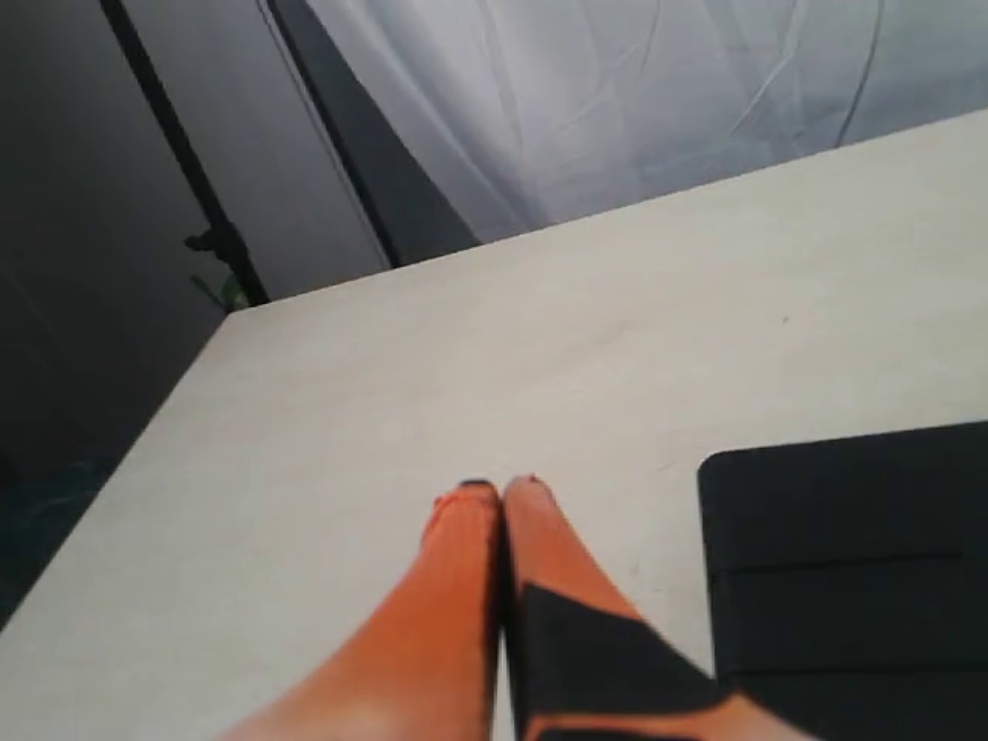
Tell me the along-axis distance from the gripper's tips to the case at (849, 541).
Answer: 5.7 in
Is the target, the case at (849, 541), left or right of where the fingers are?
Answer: right
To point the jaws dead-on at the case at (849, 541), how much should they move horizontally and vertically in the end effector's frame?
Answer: 5.3 in to the right / 4.1 in down
